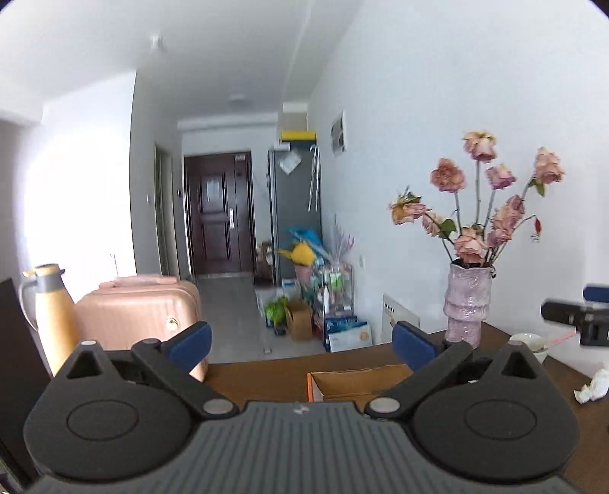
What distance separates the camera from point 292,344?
233.9 centimetres

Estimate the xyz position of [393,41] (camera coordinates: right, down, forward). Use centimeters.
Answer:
(48.6, -113.9, 115.0)

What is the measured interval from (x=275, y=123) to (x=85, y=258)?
137.98 inches

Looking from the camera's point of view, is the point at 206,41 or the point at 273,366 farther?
the point at 206,41

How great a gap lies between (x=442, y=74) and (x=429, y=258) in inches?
31.89

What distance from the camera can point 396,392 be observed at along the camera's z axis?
6.5 cm

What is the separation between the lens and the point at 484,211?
80.2 cm

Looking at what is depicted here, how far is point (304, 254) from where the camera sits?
2.751 meters

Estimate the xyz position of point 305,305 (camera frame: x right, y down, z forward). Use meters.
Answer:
(0.021, 0.457, 2.527)

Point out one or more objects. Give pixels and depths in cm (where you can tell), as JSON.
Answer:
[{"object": "yellow thermos", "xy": [53, 312]}, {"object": "cardboard box", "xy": [354, 380], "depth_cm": 53.3}, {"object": "white bowl", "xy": [531, 344]}, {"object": "pink suitcase", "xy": [141, 312], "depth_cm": 49.9}]

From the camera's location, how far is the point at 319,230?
3.208 m

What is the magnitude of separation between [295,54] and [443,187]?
246.6 cm

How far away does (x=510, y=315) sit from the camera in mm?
701

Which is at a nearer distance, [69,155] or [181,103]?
[69,155]

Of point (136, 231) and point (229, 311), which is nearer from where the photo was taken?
point (136, 231)

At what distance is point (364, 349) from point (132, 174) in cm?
270.6

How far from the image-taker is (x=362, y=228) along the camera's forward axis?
201.3 centimetres

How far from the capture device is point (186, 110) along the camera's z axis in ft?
11.642
